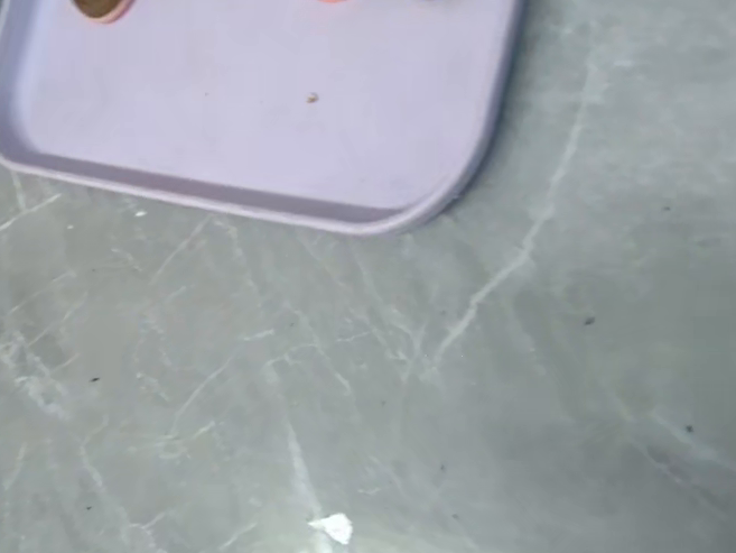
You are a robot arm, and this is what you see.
Q: Please determine whether point (427, 309) is closer to the camera than point (3, 361).
A: Yes
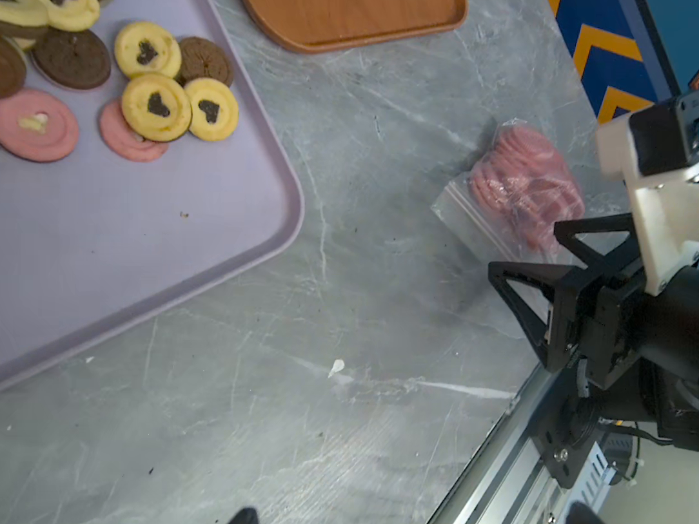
Q: Please determine whether point (476, 95) is closer to the camera than point (103, 167).
A: No
